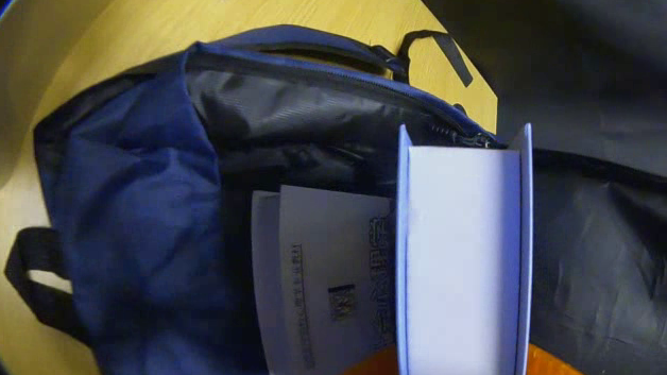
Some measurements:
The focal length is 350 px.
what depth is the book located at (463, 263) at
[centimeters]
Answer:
9
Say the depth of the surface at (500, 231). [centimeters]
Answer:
9
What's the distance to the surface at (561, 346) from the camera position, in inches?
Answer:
5
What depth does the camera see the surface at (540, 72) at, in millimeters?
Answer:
430
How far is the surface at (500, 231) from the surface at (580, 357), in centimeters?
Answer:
12
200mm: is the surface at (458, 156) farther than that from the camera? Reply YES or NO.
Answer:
NO.
